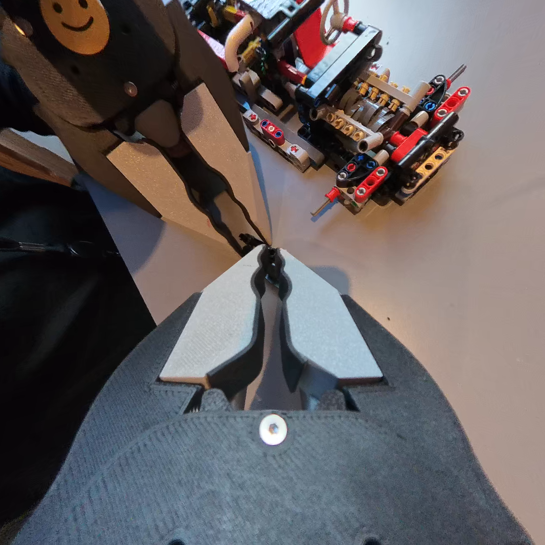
Give me the depth of the spot at pixel <23, 207>.

0.223 m

The spot at pixel <410, 34> from the spot at pixel <112, 48>, distance?

0.216 m

Which is nearer to us in this shot, the spot at pixel <425, 167> or the spot at pixel <283, 119>?

the spot at pixel <425, 167>

Where along the depth axis is the spot at pixel <112, 48>, counting from the camera?

0.107 m

Depth estimate for the spot at pixel <452, 306>, please.

0.140 m

What's the distance between the spot at pixel <283, 119> and the spot at pixel <405, 444>?

0.225 m

Depth estimate for the spot at pixel <410, 34>, please.

0.181 m

What distance separates the spot at pixel <405, 444> from the camera?

0.048 m

